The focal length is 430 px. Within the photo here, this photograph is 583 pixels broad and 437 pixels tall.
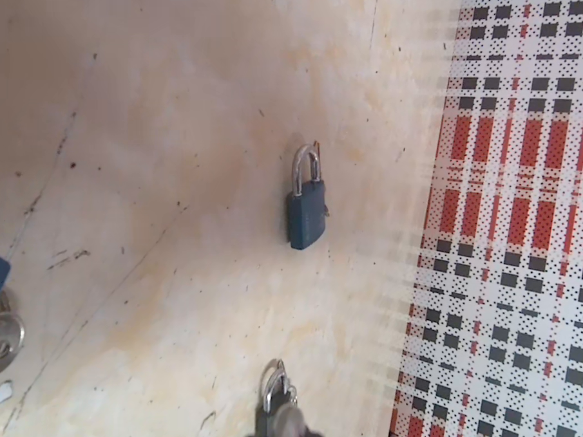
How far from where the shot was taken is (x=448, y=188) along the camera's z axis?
733 mm

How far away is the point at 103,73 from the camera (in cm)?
15.4

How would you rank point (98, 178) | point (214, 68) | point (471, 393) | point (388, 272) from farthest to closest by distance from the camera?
point (471, 393) > point (388, 272) > point (214, 68) > point (98, 178)

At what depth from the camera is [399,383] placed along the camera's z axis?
75.3 centimetres

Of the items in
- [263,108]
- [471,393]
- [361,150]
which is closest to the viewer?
[263,108]

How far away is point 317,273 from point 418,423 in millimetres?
511

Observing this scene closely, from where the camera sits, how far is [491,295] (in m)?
0.696

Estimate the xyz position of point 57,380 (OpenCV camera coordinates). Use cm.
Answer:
(-8.6, 5.5, 15.7)

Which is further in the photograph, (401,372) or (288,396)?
(401,372)

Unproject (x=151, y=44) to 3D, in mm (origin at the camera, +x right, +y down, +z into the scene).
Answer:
(-56, -65, 171)

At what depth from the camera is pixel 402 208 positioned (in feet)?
1.823

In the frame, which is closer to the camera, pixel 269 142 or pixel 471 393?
pixel 269 142

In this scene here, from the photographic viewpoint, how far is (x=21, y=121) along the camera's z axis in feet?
0.433

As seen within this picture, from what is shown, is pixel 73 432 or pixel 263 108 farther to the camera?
pixel 263 108

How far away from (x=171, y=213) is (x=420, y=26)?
414mm

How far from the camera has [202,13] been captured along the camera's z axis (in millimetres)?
193

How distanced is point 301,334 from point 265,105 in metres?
0.173

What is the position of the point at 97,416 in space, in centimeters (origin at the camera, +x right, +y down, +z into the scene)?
(-7.9, 7.5, 17.6)

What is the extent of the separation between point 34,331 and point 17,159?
55mm

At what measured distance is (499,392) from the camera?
682 mm

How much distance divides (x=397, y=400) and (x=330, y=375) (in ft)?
1.316

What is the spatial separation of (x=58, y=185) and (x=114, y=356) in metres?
0.072

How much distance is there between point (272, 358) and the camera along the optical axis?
301mm
